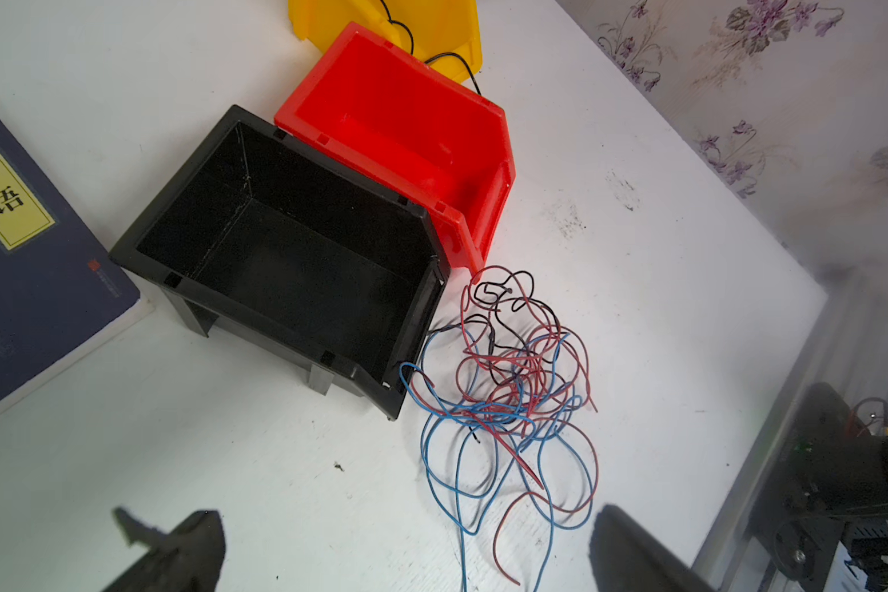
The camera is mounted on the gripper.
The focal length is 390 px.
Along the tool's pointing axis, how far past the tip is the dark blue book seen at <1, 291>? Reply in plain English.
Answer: The approach depth from the fingertips to the dark blue book seen at <1, 291> is about 0.152 m.
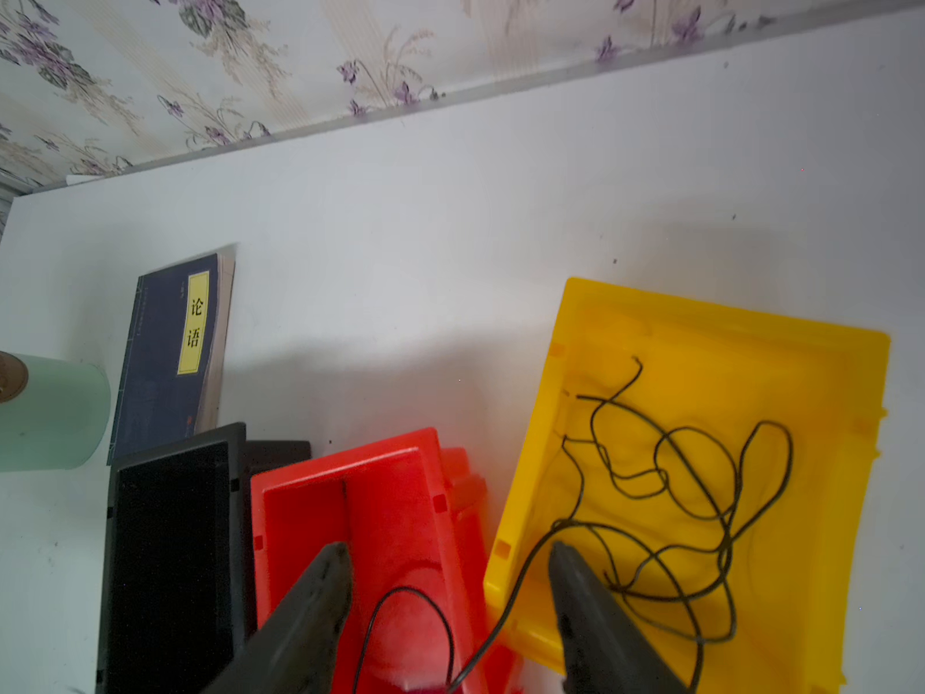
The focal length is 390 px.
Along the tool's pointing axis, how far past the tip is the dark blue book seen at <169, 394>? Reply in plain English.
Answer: The approach depth from the fingertips to the dark blue book seen at <169, 394> is about 0.240 m.
